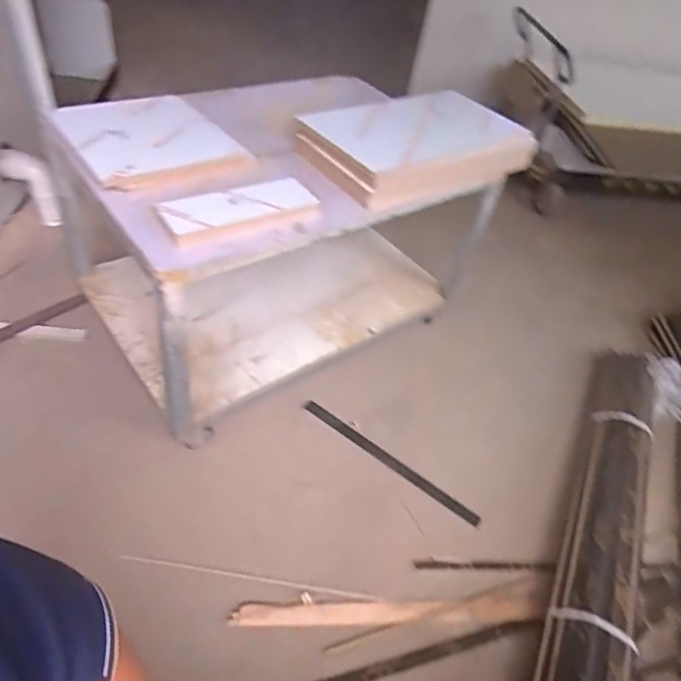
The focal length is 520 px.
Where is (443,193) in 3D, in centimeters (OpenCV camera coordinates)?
(30.4, -43.6, 153.0)

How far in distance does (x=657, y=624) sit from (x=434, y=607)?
0.595 metres

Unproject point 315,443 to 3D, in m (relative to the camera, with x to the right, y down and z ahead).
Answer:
(-0.084, 0.351, 1.771)

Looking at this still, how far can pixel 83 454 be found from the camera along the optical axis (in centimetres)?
190.0

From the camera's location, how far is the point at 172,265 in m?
1.172

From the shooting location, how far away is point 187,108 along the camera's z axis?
1.543m

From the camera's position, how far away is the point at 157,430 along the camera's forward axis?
194.0cm

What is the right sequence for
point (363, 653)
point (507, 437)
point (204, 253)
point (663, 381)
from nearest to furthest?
point (204, 253) → point (363, 653) → point (507, 437) → point (663, 381)

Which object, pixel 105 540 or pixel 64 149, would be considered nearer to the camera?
pixel 64 149

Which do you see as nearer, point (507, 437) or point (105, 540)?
point (105, 540)

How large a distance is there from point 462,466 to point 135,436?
1.188m

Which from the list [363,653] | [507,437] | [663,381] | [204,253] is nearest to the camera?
[204,253]

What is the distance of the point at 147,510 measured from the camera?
5.514 ft

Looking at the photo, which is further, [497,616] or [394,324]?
[394,324]

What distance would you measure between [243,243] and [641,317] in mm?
2095

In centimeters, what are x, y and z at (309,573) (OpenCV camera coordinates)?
(-9.8, 72.8, 161.6)

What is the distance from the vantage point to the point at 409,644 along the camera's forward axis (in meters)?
1.333

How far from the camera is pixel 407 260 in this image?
6.741ft

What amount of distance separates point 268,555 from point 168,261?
0.982m

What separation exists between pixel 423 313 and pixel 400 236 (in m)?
0.318

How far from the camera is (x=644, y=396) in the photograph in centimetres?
189.0

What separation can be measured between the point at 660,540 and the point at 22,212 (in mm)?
2736

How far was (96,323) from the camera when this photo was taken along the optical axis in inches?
75.80
